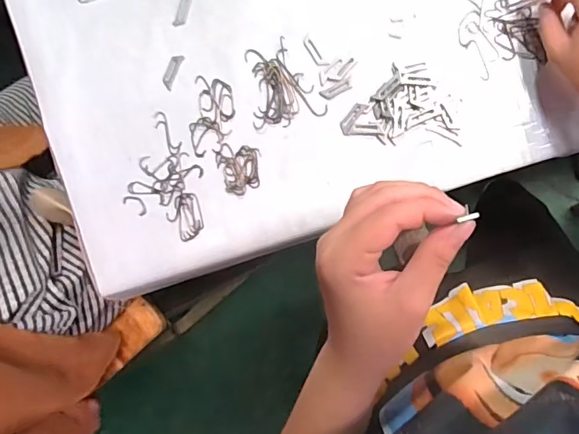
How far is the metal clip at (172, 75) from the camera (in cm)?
47.6
